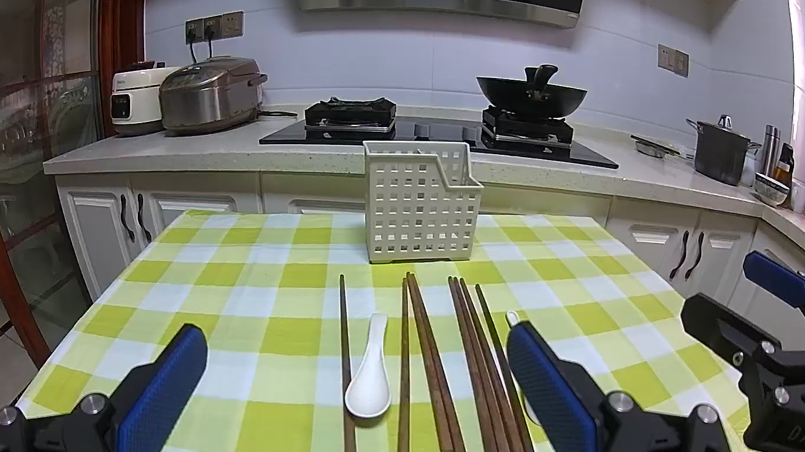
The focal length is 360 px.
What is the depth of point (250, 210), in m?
0.77
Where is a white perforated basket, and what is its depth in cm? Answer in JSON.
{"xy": [419, 203], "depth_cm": 44.2}
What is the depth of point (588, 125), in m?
1.07
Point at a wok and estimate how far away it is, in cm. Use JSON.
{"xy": [531, 93], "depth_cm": 72.0}
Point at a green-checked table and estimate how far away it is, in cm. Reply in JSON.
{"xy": [241, 307], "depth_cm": 38.6}
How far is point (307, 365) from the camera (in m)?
0.31
